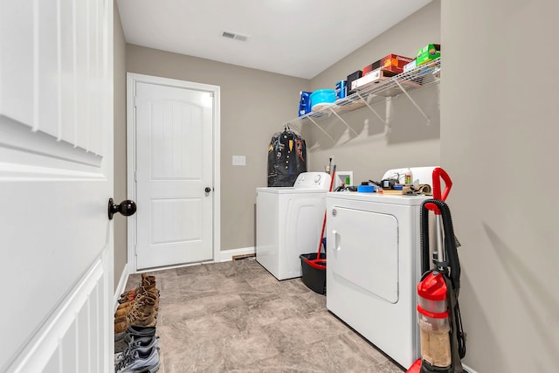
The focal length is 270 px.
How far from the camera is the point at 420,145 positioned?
224 centimetres

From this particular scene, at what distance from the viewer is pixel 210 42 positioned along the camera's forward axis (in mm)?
2857

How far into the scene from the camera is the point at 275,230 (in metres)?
2.73

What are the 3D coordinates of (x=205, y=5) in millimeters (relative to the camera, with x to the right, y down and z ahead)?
(-625, -1530, 2268)

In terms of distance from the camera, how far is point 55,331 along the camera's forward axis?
1.24 ft

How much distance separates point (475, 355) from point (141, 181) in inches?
122

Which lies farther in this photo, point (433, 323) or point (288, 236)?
point (288, 236)

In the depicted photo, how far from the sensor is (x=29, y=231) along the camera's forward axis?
28 cm

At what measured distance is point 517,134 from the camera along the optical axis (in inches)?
44.2

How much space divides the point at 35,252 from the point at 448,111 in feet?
5.41

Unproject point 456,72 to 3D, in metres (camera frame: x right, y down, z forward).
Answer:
(0.89, -0.57, 1.35)

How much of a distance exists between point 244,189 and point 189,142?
2.88 feet

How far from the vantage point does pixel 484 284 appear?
124cm

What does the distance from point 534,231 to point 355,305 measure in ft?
3.43

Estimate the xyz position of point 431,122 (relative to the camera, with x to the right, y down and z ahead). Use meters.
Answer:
(1.23, -0.51, 2.16)

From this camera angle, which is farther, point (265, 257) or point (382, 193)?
point (265, 257)

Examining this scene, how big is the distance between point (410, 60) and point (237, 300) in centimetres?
247

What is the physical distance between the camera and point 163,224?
3.07m

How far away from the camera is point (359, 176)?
2885mm

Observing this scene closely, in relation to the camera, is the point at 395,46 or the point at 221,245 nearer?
the point at 395,46

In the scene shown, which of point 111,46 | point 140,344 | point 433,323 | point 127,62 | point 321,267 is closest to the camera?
point 111,46

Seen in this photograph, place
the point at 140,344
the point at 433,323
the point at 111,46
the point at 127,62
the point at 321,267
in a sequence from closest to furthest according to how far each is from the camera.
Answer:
1. the point at 111,46
2. the point at 433,323
3. the point at 140,344
4. the point at 321,267
5. the point at 127,62

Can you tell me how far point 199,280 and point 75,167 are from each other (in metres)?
2.48
